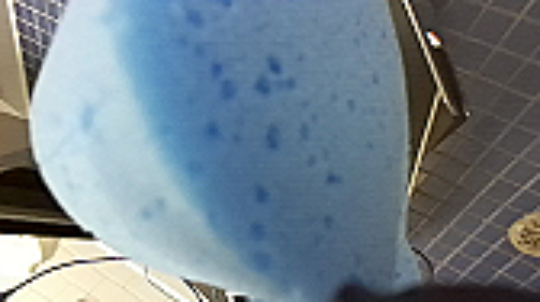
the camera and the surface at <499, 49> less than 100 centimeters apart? yes
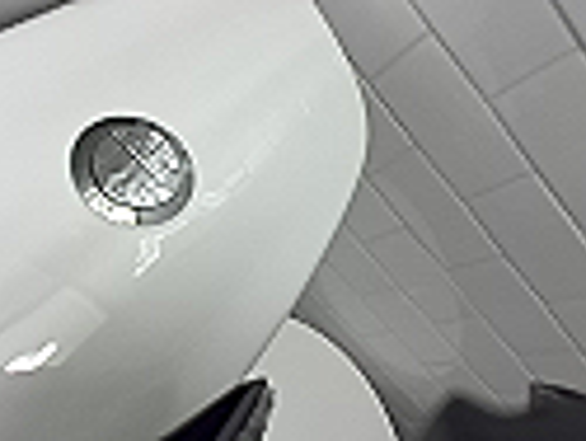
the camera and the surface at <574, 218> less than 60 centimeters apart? yes
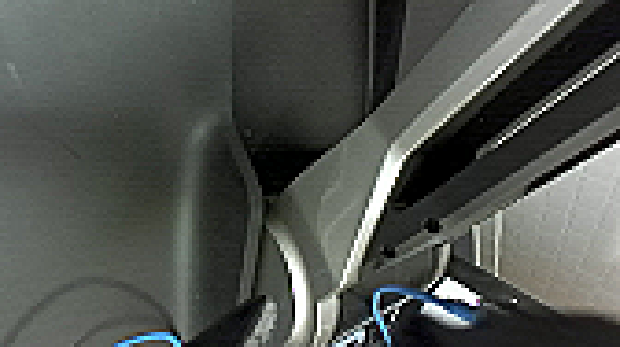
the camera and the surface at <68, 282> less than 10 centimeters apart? no
